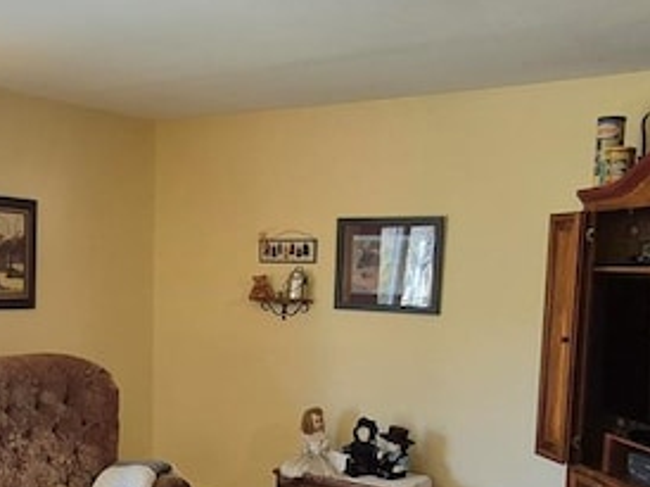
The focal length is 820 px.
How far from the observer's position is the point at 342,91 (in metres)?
4.16

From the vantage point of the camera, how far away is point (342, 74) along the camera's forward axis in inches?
150

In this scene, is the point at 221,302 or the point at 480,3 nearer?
the point at 480,3

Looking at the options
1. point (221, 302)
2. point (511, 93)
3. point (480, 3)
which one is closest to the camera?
point (480, 3)

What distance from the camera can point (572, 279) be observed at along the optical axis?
11.1 feet

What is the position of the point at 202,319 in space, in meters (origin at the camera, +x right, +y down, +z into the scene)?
(-0.74, 0.46, 4.86)

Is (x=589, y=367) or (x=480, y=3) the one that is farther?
(x=589, y=367)

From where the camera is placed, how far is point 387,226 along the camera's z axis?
4.30 meters

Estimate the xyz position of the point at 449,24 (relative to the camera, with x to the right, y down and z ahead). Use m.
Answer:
(0.42, -0.74, 3.07)

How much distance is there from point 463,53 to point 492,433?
1.75m

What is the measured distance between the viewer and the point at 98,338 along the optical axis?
4621 mm

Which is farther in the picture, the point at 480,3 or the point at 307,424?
the point at 307,424

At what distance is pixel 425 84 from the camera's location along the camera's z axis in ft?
13.1

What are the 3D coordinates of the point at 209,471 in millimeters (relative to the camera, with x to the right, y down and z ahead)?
(-702, 1389, 4823)

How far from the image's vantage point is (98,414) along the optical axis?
3745 mm

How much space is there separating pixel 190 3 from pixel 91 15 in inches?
15.0

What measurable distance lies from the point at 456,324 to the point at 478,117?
98cm

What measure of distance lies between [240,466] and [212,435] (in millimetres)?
263

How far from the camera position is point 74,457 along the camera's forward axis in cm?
359

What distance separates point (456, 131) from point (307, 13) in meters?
1.43

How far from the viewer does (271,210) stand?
4658 mm

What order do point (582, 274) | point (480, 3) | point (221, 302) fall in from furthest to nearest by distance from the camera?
point (221, 302) → point (582, 274) → point (480, 3)

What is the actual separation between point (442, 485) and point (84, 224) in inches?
93.9
